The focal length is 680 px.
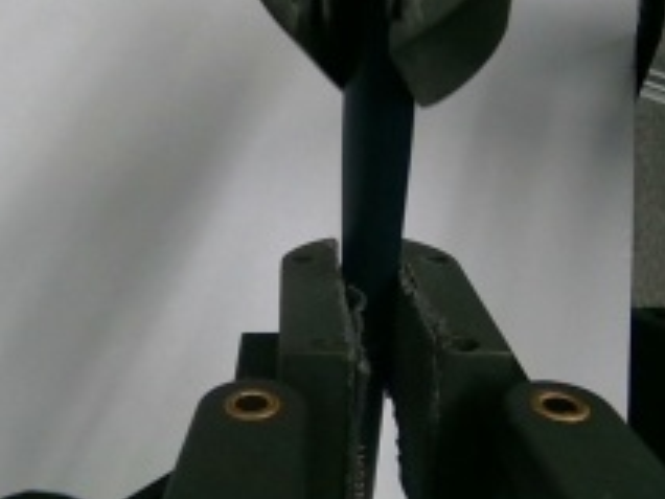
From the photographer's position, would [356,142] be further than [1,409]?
No

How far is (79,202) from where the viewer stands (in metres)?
0.219

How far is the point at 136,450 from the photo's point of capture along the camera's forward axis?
0.596 ft

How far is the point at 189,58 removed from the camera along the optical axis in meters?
0.262

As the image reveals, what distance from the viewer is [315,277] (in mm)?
103

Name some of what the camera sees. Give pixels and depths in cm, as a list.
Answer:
- dark handle (371, 174): 9.7 cm

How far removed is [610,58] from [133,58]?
205 mm

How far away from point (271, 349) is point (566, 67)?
0.817 feet

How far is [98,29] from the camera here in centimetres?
26.2

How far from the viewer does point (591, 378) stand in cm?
21.8

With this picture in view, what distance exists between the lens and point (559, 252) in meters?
0.243

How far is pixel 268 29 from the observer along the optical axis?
278 mm

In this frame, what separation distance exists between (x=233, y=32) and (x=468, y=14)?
8.13 inches

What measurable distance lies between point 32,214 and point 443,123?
0.153 m

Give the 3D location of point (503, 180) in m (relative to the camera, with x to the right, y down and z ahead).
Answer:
(0.063, -0.026, 0.257)

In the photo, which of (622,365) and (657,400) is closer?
(622,365)

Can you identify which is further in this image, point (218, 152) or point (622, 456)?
point (218, 152)

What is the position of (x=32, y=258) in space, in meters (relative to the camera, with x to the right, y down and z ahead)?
(-0.092, 0.003, 0.206)
